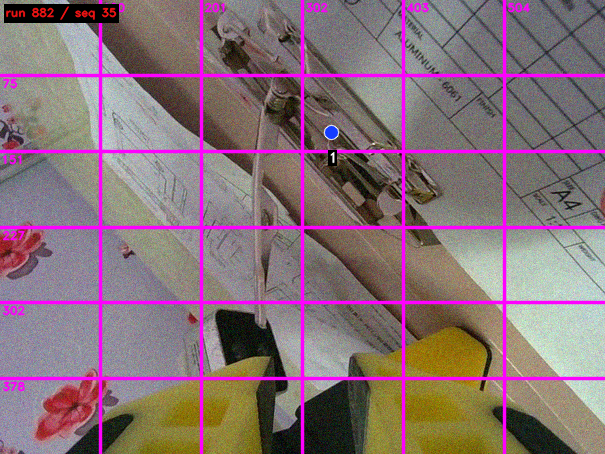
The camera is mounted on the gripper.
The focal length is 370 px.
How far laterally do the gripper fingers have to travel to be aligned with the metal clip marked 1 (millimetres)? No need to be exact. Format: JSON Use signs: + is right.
{"right_mm": 6}
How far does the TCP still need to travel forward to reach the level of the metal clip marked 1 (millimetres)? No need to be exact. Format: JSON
{"estimate_mm": 49}
